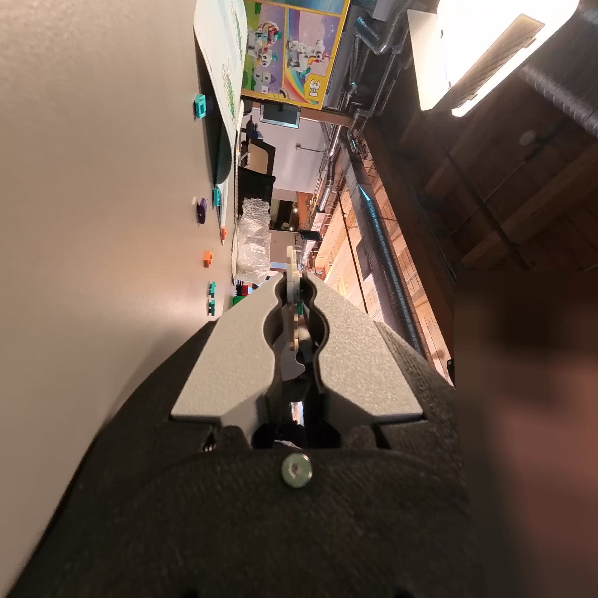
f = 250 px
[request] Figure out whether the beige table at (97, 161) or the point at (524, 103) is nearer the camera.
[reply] beige table at (97, 161)
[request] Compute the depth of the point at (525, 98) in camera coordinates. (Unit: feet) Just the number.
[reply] 8.3
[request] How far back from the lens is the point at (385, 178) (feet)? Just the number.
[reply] 13.1
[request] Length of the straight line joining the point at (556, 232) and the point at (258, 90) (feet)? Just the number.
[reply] 9.9
